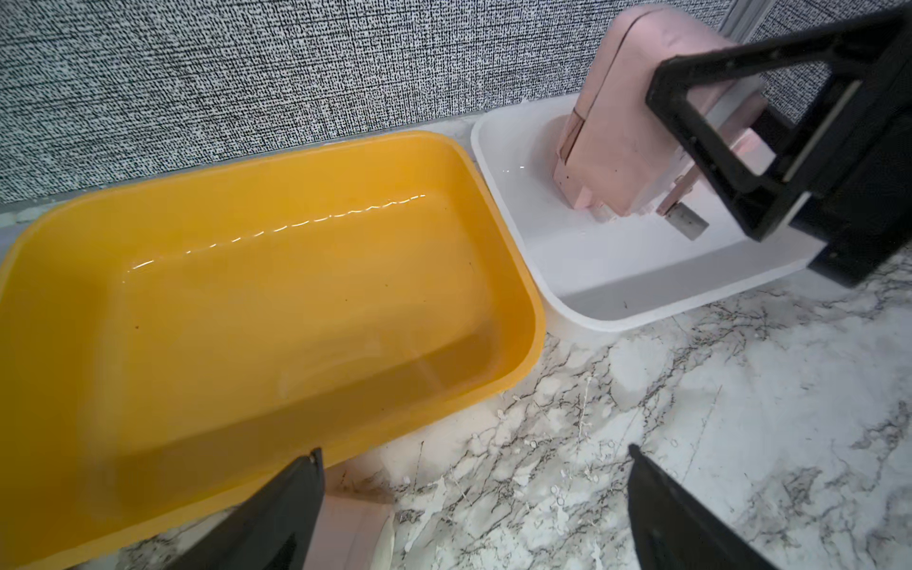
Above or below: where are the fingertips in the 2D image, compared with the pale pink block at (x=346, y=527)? Above.
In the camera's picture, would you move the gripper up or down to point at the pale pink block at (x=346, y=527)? Down.
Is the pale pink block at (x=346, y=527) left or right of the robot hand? Left.
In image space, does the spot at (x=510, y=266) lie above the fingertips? Yes.
